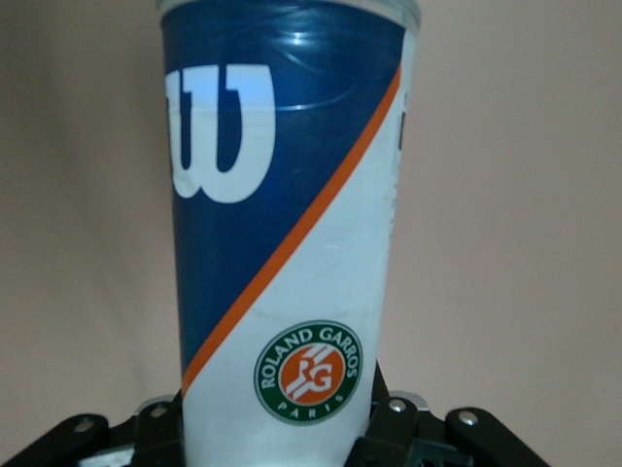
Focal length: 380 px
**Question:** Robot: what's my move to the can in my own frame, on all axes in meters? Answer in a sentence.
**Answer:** The move that takes the tool tip to the can, in its own frame, is 0.006 metres right, 0.067 metres up and 0.076 metres back.

